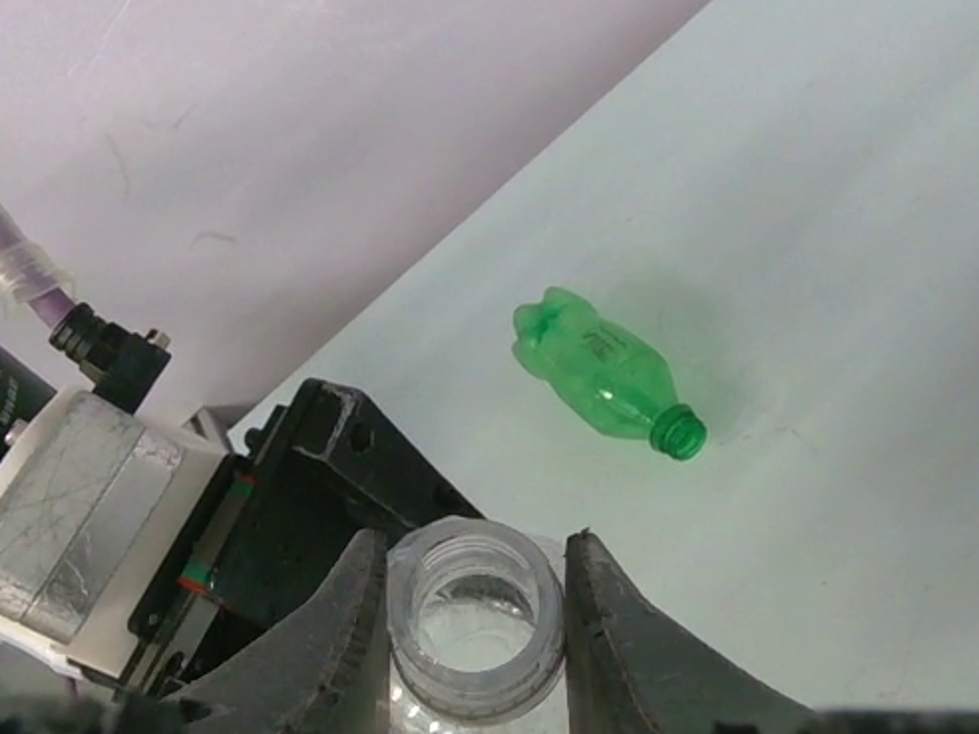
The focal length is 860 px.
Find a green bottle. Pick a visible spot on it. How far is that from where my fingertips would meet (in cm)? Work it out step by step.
Where the fingertips would meet: pixel (482, 552), depth: about 14.9 cm
Green bottle: pixel (582, 353), depth: about 52.8 cm
Ahead = object depth - fingertip depth = 52.8 - 14.9 = 37.9 cm
Right of the fingertips: about 5.9 cm
Down from the fingertips: about -7.7 cm
Straight-line distance = sqrt(ahead^2 + right^2 + down^2) = sqrt(37.9^2 + 5.9^2 + (-7.7)^2) = 39.1 cm
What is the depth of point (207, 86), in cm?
63.3
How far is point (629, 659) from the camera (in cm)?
9.7
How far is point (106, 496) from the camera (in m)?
0.158
